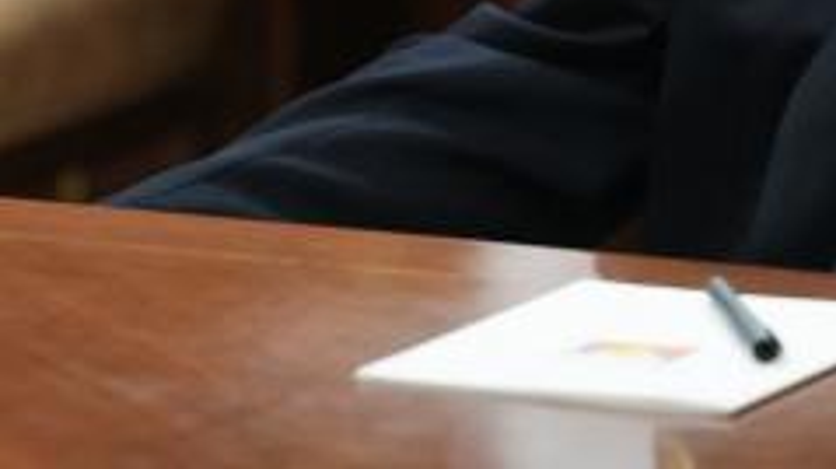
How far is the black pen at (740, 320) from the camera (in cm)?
367.6
